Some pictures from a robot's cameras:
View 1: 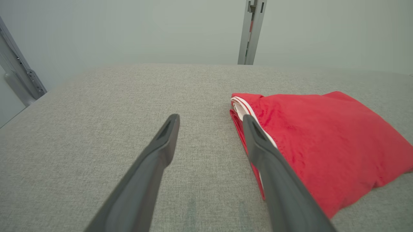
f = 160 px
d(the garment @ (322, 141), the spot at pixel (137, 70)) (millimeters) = 394
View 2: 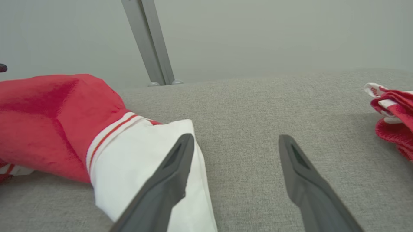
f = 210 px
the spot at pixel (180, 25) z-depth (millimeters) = 586
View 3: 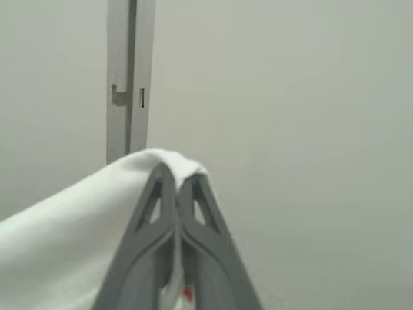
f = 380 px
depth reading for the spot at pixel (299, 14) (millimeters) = 633
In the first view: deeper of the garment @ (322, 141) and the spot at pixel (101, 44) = spot at pixel (101, 44)
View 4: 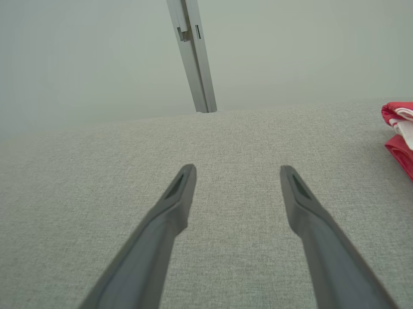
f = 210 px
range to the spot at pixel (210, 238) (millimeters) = 195
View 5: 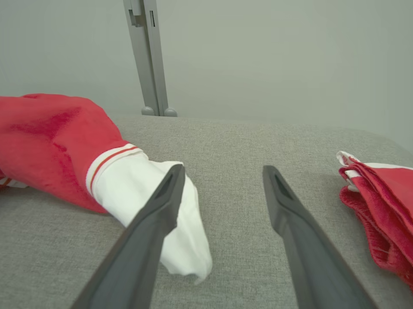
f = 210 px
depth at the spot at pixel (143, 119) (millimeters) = 385
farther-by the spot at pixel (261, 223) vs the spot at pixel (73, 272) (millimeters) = 35
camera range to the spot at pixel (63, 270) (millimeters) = 170
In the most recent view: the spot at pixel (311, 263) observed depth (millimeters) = 63
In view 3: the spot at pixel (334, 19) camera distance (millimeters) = 634
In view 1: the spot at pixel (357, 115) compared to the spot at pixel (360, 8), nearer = spot at pixel (357, 115)
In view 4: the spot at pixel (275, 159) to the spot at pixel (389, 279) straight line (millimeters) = 157
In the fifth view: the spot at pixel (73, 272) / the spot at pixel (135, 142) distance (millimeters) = 177
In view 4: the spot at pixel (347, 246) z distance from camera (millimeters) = 61
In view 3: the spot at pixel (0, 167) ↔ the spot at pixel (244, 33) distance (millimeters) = 544
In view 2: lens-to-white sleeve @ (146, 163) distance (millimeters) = 158
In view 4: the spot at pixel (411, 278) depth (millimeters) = 134
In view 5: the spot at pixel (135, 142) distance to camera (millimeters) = 308
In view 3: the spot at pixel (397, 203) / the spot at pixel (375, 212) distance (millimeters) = 41
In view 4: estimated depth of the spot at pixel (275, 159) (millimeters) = 261
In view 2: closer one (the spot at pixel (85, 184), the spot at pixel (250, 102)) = spot at pixel (85, 184)
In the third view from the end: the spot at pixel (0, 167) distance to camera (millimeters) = 740
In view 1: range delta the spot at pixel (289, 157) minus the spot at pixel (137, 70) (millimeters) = -221
